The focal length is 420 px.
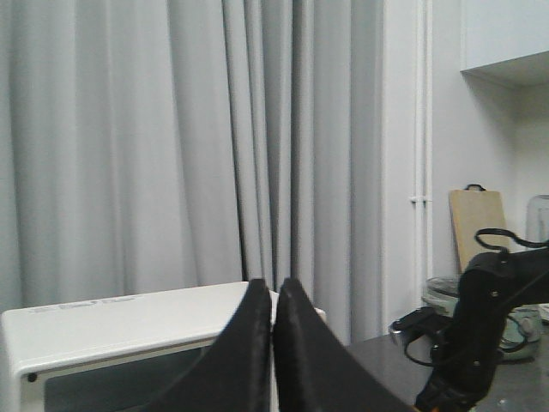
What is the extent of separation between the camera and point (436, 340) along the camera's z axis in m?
0.535

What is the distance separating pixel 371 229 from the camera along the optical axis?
1080 mm

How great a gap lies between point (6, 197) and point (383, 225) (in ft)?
2.705

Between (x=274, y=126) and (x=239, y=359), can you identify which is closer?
(x=239, y=359)

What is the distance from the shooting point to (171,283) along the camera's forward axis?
2.499 feet

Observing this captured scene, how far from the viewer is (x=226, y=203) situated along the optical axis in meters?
0.865

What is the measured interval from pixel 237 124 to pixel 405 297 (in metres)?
0.676

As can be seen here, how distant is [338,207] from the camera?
1019mm

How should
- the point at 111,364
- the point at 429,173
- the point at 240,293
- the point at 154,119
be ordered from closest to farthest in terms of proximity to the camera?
the point at 111,364 < the point at 240,293 < the point at 154,119 < the point at 429,173

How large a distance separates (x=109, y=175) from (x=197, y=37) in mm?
318

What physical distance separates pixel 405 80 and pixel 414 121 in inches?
4.57

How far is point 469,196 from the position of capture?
127.9cm

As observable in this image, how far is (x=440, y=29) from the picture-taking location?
1.231 meters

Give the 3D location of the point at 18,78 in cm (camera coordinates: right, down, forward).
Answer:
(-40.2, -17.0, 66.5)

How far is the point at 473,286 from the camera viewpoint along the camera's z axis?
0.476m

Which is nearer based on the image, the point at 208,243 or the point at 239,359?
the point at 239,359

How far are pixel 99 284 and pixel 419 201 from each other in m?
0.848

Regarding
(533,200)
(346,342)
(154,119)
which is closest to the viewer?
(154,119)

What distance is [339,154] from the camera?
102.6cm

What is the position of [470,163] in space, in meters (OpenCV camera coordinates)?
(0.605, -0.073, 1.311)

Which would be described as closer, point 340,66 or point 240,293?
point 240,293

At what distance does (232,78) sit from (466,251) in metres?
0.874

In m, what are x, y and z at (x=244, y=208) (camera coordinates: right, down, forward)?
(-0.066, 0.045, 0.885)
